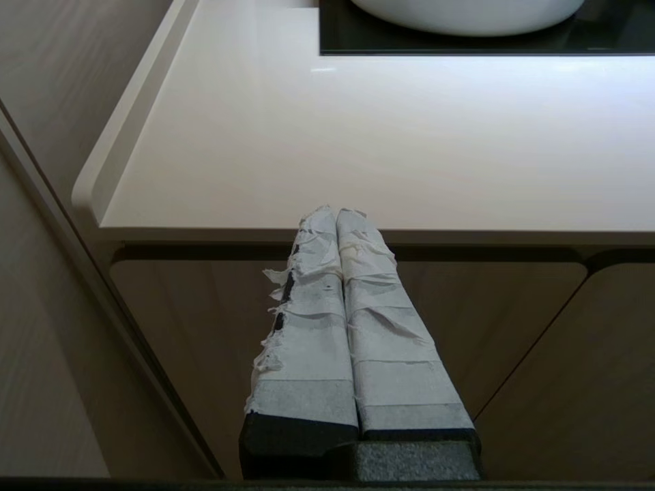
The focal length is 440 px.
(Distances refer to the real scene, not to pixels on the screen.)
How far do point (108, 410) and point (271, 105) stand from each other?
1.370ft

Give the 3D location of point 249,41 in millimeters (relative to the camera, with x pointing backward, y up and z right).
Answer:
(-578, 268, -103)

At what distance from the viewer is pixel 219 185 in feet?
1.313

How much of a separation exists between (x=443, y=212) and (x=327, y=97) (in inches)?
7.81

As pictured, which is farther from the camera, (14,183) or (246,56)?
(246,56)

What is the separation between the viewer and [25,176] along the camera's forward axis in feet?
1.222

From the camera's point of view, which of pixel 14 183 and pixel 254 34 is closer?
pixel 14 183

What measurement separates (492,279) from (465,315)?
5.7 cm

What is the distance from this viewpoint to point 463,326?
0.464 meters

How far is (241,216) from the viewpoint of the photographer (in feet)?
1.239

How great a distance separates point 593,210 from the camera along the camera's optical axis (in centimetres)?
39.2

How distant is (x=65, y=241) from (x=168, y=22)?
12.36 inches

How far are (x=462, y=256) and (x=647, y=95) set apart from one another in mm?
309

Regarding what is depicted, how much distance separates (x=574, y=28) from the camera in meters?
0.597

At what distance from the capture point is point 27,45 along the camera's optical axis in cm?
36.8

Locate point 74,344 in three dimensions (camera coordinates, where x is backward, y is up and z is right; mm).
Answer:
(-458, -107, -273)

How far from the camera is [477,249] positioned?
0.396m

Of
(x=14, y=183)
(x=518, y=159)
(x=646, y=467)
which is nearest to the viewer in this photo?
(x=14, y=183)

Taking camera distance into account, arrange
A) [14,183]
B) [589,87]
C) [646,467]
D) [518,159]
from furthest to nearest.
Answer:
[646,467]
[589,87]
[518,159]
[14,183]

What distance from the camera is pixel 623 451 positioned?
0.704 meters

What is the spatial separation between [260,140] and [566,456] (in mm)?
698

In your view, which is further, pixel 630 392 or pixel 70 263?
pixel 630 392

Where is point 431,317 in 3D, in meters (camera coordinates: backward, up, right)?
(-0.452, -0.072, 0.104)
